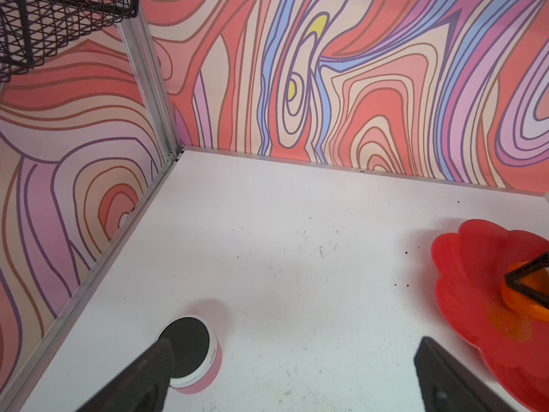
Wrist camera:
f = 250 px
To line up the gripper with the smaller orange at (537,280), which way, left or right, should the smaller orange at (537,280) be moved in the camera's view?
Answer: left
To approach the smaller orange at (537,280) from its side facing away from the gripper, should you come in from the right or left, in the camera's view?
Answer: right
